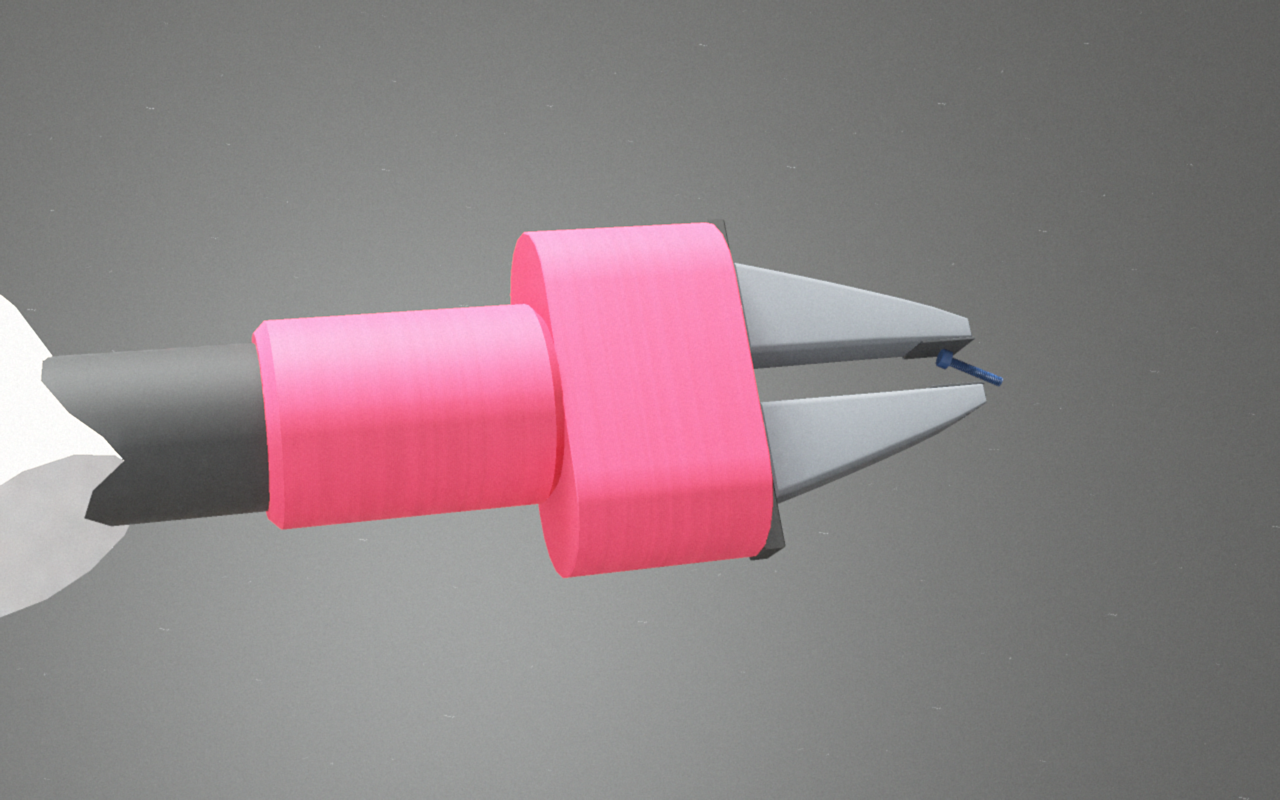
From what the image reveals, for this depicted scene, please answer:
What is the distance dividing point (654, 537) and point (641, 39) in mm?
1312

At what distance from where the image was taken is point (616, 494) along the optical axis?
16.64 inches

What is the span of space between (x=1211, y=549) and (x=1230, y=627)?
0.234ft

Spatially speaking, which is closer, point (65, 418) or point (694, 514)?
point (65, 418)

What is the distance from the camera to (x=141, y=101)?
63.93 inches

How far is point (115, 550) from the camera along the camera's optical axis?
4.537 ft

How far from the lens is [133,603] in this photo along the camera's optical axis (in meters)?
1.360

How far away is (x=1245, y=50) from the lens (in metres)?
1.688

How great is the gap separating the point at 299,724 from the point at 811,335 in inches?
37.23

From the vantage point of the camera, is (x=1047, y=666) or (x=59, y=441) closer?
(x=59, y=441)

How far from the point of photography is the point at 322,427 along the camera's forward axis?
40.5cm

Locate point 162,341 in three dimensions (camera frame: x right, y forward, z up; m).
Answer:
(-0.432, 1.486, 0.053)

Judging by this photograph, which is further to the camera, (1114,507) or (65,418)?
(1114,507)

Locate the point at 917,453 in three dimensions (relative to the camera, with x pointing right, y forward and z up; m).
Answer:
(0.244, 1.446, -0.047)

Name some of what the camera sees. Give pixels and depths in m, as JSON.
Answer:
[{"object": "bolt", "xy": [948, 360], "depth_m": 0.482}]

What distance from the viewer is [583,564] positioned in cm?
43.0

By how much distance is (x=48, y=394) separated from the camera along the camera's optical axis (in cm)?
39.5

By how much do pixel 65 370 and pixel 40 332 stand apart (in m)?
1.159
